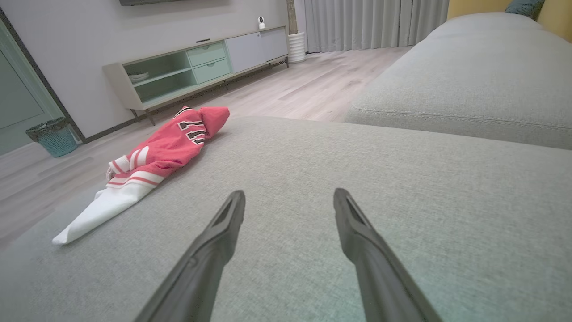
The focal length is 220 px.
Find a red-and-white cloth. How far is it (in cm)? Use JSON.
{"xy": [137, 171], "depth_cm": 27.3}
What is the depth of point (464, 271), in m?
0.13
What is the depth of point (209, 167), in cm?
29.6
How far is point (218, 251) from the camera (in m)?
0.08
